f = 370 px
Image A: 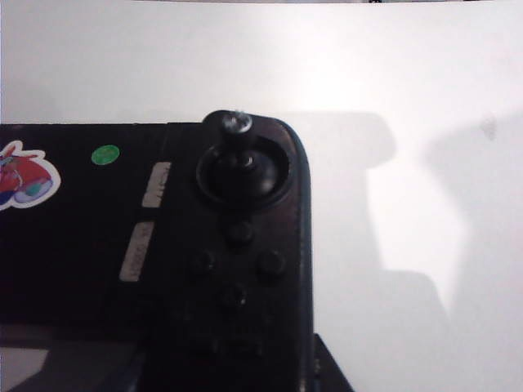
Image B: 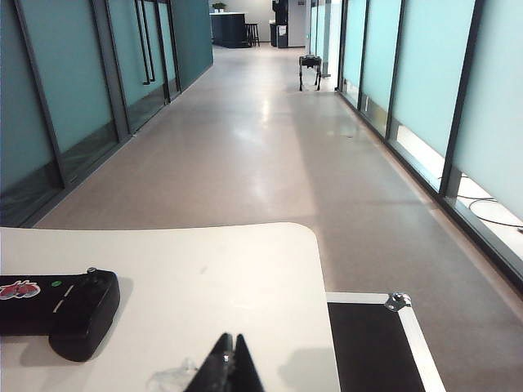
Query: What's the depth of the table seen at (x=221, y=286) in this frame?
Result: 468 millimetres
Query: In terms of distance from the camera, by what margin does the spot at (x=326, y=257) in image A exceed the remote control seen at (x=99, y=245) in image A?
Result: 26 millimetres
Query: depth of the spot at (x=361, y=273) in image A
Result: 135 millimetres
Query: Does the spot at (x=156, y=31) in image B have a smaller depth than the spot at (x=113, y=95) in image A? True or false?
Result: False
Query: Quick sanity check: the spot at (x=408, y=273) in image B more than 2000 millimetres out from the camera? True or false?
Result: False
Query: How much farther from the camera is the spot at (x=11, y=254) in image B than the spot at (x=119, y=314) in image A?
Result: 437 millimetres
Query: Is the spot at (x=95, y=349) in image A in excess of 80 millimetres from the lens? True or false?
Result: True
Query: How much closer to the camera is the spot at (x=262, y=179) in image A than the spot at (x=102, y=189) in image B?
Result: 2147 millimetres
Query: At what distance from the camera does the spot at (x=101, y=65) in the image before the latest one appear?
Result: 212 millimetres
